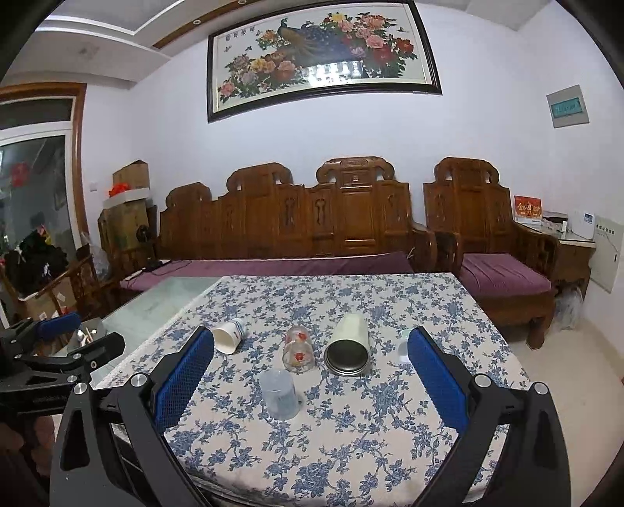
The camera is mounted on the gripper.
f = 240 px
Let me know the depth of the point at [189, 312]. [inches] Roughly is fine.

29 in

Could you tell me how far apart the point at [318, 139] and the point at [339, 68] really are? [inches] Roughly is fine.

24 in

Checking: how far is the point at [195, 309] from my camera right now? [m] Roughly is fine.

0.77 m

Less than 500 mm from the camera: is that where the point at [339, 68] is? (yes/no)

No

